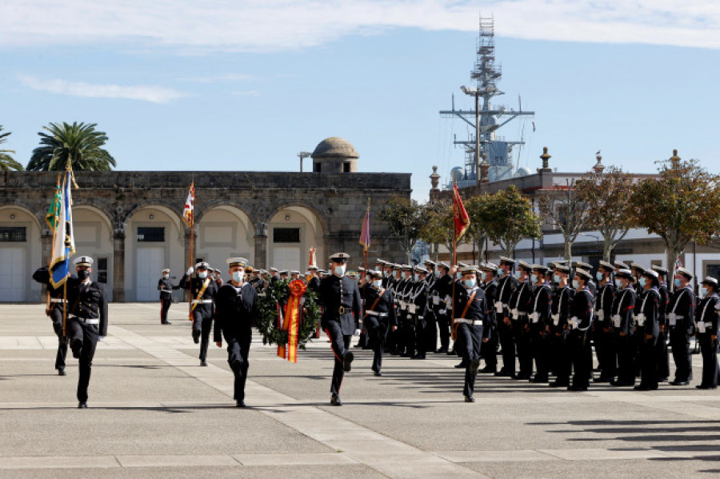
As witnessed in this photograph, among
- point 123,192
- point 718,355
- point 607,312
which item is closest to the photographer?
point 607,312

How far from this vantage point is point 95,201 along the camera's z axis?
60.1 m

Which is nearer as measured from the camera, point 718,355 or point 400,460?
point 400,460

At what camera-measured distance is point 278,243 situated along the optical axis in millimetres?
63844

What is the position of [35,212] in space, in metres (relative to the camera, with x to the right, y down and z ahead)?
(-16.26, -1.36, 59.28)

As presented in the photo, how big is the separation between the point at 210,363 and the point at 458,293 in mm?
6873

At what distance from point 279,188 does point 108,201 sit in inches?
344

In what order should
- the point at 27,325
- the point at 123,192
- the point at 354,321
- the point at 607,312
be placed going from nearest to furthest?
the point at 354,321
the point at 607,312
the point at 27,325
the point at 123,192

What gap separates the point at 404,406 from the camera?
14.6 metres

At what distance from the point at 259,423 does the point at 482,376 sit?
7.37 metres

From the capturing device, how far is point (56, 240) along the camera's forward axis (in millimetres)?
15906

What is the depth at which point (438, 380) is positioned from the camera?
60.3 ft

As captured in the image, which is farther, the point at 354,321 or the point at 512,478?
the point at 354,321

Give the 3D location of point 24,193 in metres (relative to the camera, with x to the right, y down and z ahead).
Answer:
(-16.77, -2.32, 59.12)

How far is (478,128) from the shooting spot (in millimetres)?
78438

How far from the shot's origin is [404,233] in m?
61.2

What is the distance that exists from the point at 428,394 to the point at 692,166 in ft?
97.7

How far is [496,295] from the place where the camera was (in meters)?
20.5

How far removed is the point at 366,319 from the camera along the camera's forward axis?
20.8 m

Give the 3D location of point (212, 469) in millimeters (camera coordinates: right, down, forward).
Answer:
(-1210, 1888, 9695)

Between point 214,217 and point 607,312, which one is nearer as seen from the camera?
point 607,312

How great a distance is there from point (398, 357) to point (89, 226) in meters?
41.6

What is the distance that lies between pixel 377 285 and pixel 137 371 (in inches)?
174
